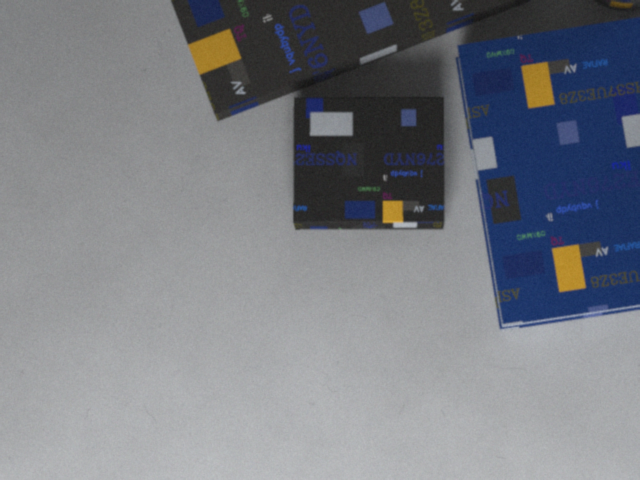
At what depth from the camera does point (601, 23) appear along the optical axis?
3.882ft

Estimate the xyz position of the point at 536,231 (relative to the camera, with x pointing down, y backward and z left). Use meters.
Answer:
(-0.005, -1.166, -0.127)

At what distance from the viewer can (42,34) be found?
1226 mm

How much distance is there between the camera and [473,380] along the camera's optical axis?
1.187m

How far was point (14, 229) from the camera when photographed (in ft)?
3.966

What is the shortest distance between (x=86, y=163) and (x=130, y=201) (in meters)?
0.036

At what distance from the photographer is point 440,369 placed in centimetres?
118.8

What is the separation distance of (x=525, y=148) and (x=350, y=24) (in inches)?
5.14

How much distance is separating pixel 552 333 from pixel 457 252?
0.246ft

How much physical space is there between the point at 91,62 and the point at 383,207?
0.676ft

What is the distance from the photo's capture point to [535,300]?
1.161m

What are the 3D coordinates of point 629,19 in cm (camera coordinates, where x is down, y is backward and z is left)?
(-13.2, -118.3, -18.5)

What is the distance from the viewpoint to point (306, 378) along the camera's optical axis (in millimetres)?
1190

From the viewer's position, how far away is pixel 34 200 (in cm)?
121.1
